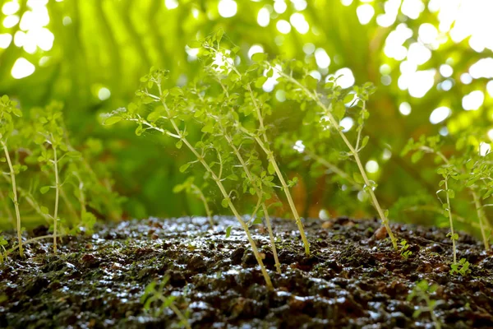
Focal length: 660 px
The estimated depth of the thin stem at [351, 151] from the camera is 23.9 cm.
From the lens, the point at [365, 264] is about 22.9 cm away.
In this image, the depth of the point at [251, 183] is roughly 22.1 cm.
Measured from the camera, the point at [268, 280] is 20.6 cm away.
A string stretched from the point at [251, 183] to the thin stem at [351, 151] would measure 4.2 cm.
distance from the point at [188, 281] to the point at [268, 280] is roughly 2.6 cm
